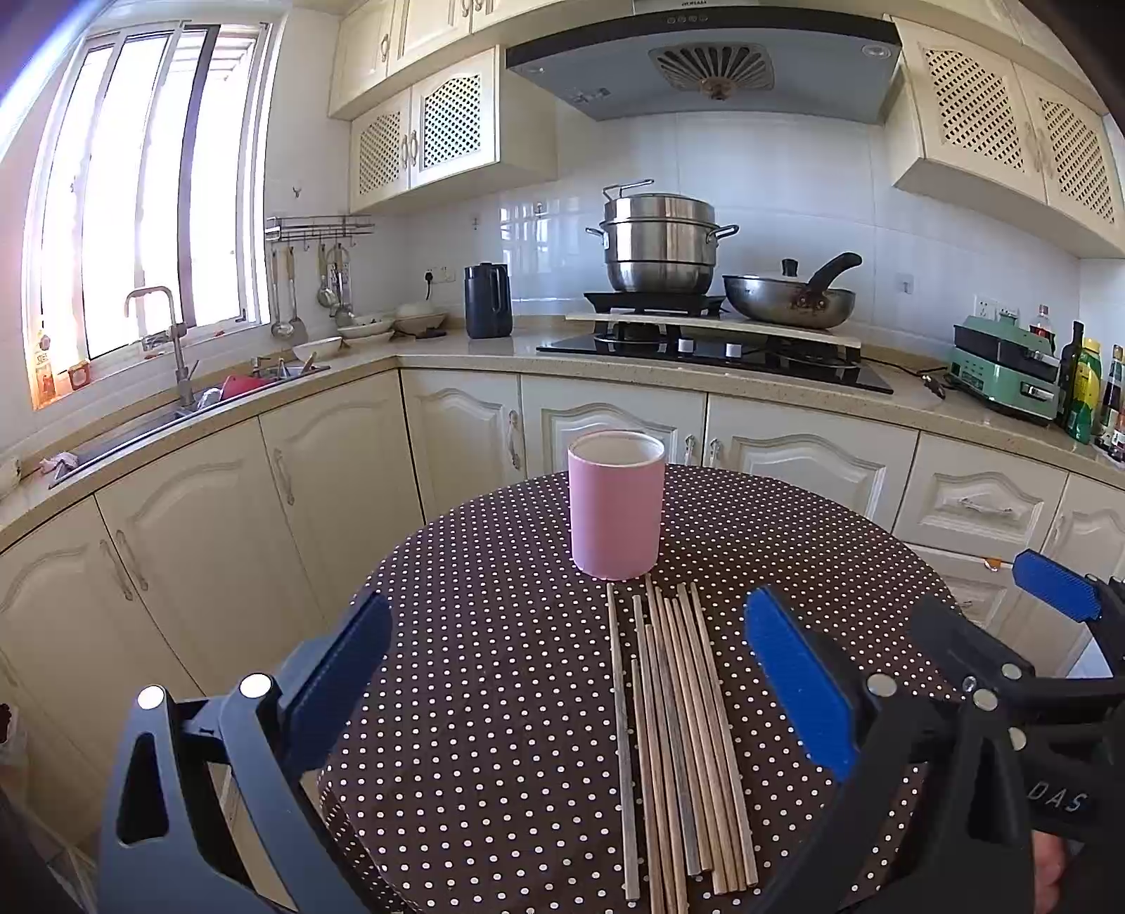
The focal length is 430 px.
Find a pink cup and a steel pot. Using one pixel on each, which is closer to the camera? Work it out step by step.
Pink cup: pixel (615, 467), depth ≈ 33.1 cm
Steel pot: pixel (791, 303), depth ≈ 73.3 cm
Comparison: 33.1 < 73.3
Closer to the camera: pink cup
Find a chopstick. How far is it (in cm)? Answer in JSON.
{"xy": [615, 636], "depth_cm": 30.4}
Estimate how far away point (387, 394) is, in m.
1.083
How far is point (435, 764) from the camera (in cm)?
20.6
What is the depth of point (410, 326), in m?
1.491
